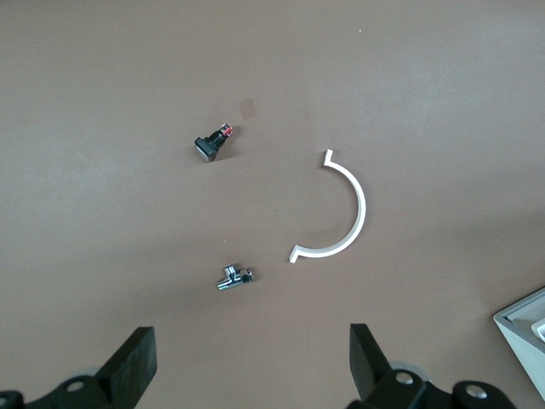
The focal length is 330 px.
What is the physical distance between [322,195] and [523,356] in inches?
15.43

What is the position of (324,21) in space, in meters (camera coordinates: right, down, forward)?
(0.078, -0.293, 0.516)

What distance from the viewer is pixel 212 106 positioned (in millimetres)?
538

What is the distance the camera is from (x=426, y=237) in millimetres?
551

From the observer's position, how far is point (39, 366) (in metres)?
0.601

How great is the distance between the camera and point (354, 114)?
53.1cm

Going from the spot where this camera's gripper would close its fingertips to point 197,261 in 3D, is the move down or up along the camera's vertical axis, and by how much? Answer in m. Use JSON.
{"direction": "down", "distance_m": 0.029}

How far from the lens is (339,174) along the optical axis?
54.3 centimetres

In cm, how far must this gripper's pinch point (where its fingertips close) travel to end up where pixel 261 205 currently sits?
39.6

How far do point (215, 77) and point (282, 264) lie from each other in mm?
329

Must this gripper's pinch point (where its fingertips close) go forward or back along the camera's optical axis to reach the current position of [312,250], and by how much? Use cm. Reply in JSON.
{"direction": "forward", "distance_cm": 38.9}

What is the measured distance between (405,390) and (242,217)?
1.546 feet

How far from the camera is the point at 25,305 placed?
0.590m

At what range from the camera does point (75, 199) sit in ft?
1.853

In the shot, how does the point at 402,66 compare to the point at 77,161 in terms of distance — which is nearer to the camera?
the point at 402,66

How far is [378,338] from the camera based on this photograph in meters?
0.576

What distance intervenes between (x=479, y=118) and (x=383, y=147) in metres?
0.158

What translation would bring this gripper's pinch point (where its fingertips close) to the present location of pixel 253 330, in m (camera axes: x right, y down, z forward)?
(-0.028, 0.153, 0.418)

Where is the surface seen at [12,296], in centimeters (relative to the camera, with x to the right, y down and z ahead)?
(-47.3, 15.8, 58.9)

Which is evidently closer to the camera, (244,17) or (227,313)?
(244,17)

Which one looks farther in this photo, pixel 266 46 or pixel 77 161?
pixel 77 161

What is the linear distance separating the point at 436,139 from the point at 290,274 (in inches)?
12.89

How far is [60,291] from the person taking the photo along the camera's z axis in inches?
23.05

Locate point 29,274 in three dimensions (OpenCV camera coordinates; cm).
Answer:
(-43.8, 11.9, 58.3)

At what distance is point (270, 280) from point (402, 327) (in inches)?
9.63
